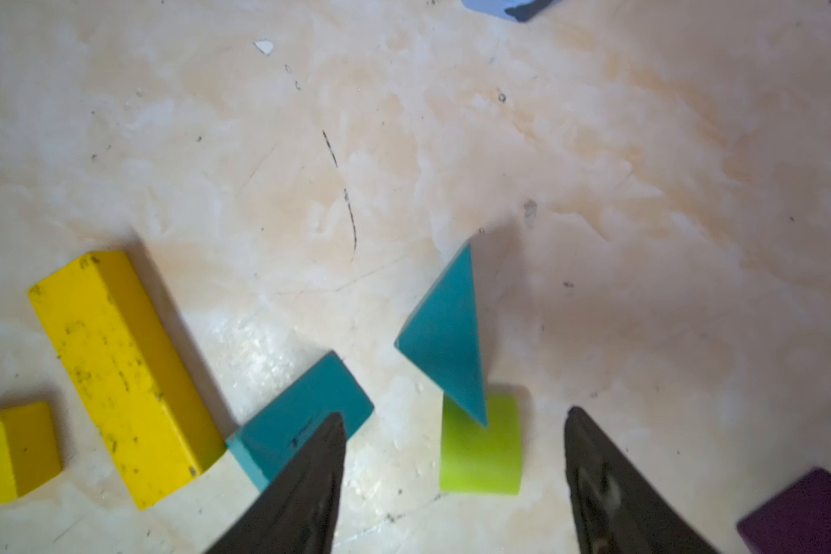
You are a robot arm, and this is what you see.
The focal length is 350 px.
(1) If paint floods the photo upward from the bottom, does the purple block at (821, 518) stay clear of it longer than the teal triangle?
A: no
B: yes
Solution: A
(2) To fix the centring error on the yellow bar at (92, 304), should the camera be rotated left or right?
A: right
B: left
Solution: B
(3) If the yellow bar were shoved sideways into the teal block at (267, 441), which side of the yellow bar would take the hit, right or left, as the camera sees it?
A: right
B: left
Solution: A
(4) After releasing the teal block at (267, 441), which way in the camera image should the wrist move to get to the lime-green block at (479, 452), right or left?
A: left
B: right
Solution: B
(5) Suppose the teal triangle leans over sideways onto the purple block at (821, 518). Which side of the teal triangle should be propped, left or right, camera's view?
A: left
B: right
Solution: B
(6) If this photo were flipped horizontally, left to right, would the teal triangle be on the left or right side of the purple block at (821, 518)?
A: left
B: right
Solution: B
